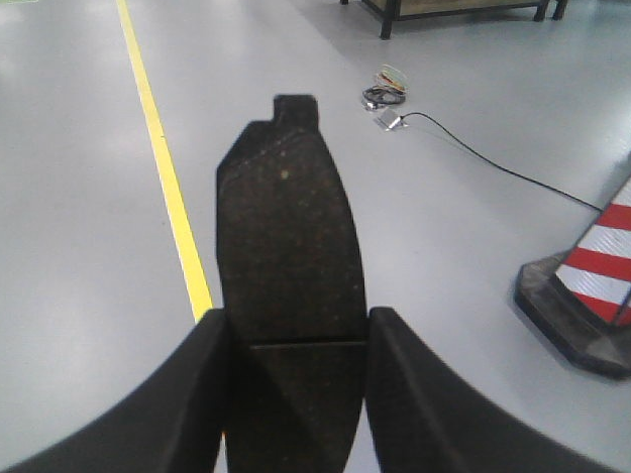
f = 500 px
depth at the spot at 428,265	154 cm
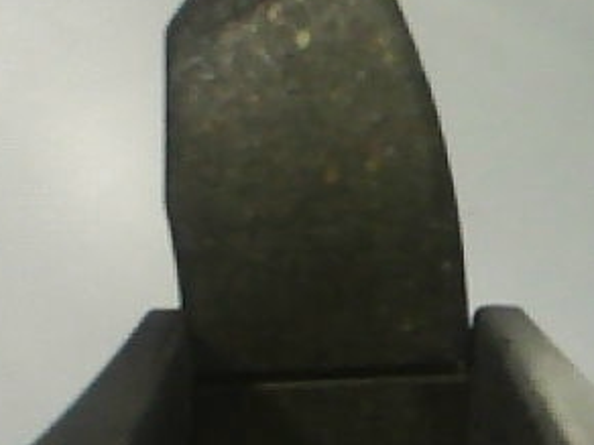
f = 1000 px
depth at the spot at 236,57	11 cm
